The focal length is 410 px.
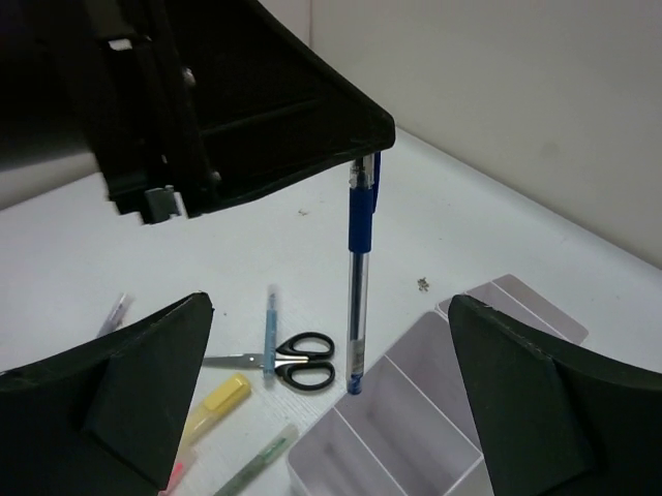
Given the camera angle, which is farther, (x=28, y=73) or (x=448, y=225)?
(x=448, y=225)

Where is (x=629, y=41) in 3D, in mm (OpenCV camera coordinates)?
(333, -226, 444)

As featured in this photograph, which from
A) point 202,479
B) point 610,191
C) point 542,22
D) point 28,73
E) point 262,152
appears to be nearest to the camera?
point 28,73

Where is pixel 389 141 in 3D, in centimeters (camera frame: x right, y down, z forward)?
(2.4, -4.0, 15.6)

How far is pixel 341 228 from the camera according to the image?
56.7cm

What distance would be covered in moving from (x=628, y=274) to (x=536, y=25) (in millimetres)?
340

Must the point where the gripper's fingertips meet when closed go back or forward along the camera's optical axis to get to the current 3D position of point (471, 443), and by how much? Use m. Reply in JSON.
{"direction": "forward", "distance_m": 0.118}

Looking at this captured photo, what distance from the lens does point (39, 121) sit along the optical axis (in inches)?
3.94

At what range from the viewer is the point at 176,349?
119 millimetres

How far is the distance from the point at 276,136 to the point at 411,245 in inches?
17.15

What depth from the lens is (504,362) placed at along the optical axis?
0.101 meters

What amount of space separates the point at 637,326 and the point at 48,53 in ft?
1.927

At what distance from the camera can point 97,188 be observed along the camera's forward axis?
2.004 ft

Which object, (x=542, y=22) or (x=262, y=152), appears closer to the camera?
(x=262, y=152)

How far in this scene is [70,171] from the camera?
623 millimetres

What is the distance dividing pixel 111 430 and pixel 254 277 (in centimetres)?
42.1

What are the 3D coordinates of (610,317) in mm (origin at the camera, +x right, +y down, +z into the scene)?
(336, 85, 478)

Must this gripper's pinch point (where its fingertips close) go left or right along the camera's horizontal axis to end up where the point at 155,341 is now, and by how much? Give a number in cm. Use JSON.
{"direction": "left", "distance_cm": 4.5}

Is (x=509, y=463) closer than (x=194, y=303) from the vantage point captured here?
Yes

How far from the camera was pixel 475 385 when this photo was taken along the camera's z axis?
0.121 m

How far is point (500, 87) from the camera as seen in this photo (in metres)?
0.576

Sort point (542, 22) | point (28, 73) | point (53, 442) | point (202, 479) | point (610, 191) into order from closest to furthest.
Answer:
1. point (53, 442)
2. point (28, 73)
3. point (202, 479)
4. point (542, 22)
5. point (610, 191)

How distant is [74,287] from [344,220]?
35.1 cm

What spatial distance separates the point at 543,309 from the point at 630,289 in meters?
0.197

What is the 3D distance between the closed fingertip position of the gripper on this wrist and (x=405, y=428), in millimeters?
235

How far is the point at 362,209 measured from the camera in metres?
0.166

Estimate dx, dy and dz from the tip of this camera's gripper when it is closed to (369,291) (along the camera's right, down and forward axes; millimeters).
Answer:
(51, 34, 344)
